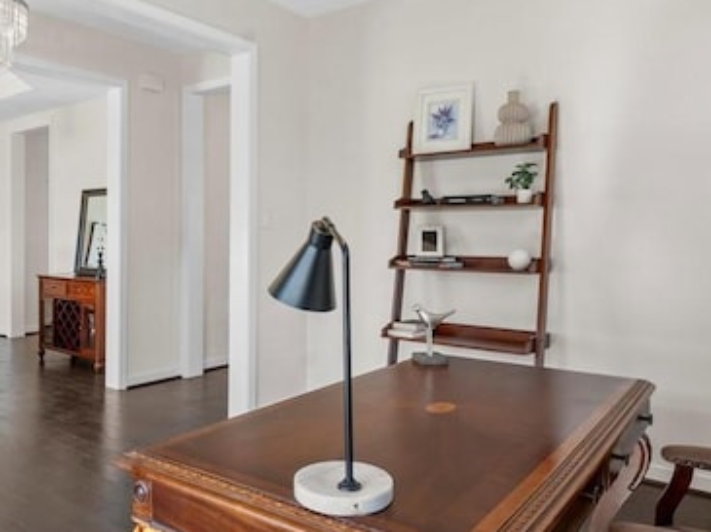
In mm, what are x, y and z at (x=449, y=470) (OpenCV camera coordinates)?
(172, 386, 1208)

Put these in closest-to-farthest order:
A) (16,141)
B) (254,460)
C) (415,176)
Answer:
(254,460), (415,176), (16,141)

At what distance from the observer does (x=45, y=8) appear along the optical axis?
378cm

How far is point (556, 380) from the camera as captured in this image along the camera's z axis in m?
1.95

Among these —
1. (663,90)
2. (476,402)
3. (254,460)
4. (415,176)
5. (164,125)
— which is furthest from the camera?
(164,125)

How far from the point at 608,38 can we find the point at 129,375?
3.89m

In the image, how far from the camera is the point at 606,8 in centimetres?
313

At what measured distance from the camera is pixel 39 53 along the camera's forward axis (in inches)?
152

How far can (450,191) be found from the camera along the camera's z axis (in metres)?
3.64

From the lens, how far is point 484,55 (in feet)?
11.5

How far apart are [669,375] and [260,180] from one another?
2.40 meters

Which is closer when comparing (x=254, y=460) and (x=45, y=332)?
(x=254, y=460)

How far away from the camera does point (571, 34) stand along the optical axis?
3.23m

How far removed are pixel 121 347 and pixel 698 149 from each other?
12.8ft

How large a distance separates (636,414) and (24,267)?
23.0ft

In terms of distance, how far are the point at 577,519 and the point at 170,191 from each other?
4282 millimetres

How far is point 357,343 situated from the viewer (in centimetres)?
398

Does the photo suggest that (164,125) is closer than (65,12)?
No

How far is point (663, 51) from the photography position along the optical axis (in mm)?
3007

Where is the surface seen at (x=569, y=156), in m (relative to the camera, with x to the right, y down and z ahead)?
(1.09, -0.57, 3.27)

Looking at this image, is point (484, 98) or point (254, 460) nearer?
point (254, 460)

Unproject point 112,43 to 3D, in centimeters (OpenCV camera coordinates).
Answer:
(-183, -167, 435)

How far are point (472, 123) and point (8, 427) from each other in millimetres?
3283
